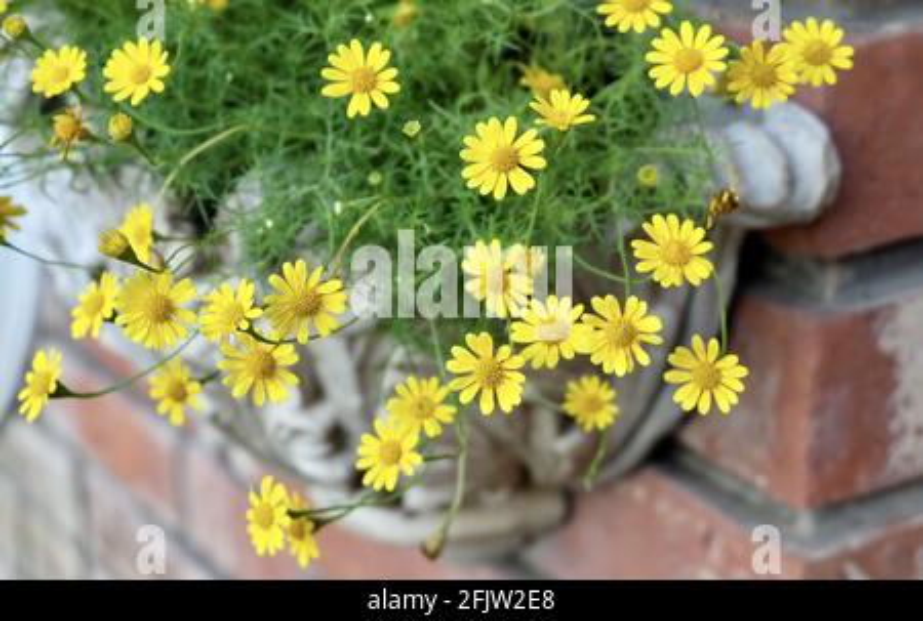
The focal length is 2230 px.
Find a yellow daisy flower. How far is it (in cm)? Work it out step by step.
Pixel: (501, 158)
Edges: (462, 171), (544, 146)
Size in the image = sqrt((544 - 462)**2 + (171 - 146)**2) = 86 px
Real size ~ 2.2 cm
Depth = focal length * real size / size in the image = 2230 * 2.2 / 86 = 57.0 cm
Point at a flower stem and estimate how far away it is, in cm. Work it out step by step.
Pixel: (458, 497)
Edges: (433, 560), (466, 419)
Size in the image = sqrt((466 - 433)**2 + (560 - 419)**2) = 145 px
Real size ~ 4.3 cm
Depth = focal length * real size / size in the image = 2230 * 4.3 / 145 = 66.1 cm
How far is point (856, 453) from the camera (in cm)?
71.6
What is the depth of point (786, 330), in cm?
70.4
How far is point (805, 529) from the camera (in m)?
0.725
